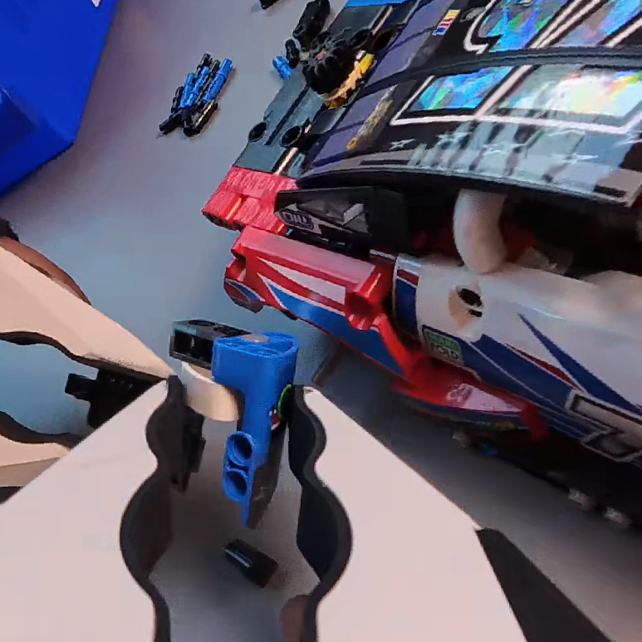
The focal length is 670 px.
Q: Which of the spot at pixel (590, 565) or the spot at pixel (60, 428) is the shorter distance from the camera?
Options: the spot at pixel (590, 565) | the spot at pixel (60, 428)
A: the spot at pixel (590, 565)
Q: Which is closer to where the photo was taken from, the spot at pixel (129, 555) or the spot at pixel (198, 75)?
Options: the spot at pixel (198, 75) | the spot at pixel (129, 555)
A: the spot at pixel (129, 555)
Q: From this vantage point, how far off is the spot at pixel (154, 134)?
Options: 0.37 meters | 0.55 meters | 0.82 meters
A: 0.37 meters
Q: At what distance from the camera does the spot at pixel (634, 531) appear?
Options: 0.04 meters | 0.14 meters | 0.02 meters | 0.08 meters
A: 0.14 meters
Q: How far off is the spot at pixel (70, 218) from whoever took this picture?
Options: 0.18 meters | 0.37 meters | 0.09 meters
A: 0.37 meters
